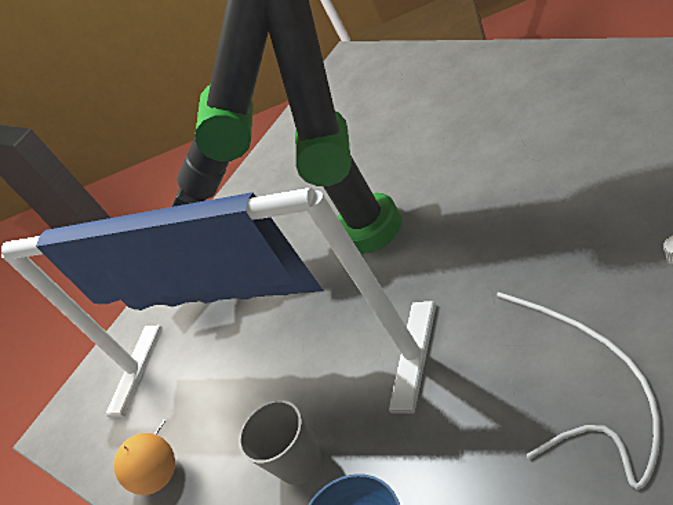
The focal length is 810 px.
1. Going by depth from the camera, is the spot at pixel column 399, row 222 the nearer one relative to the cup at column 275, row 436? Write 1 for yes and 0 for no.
0
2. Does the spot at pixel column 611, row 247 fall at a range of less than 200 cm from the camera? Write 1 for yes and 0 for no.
1
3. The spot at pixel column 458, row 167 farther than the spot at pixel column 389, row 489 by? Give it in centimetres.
35.3 cm
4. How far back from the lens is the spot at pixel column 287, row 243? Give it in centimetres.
91.5 cm
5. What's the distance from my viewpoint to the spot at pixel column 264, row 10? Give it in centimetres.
93.3 cm
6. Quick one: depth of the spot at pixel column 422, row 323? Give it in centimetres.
102.5 cm
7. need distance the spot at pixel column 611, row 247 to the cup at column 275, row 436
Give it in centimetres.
46.5 cm
